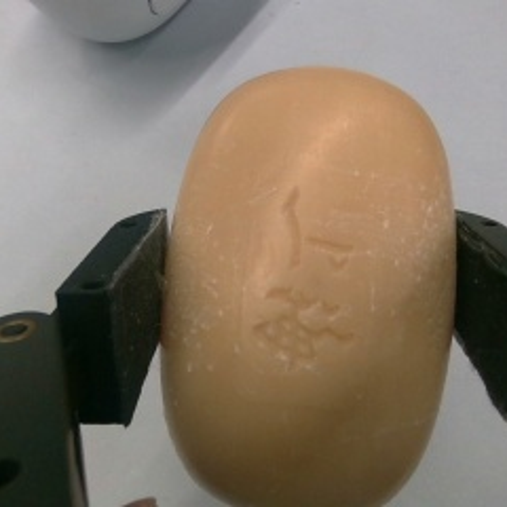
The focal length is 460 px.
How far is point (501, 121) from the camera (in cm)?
20.5
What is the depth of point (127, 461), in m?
0.173
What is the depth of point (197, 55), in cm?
22.0
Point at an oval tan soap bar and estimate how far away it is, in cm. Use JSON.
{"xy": [309, 263], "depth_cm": 8.1}
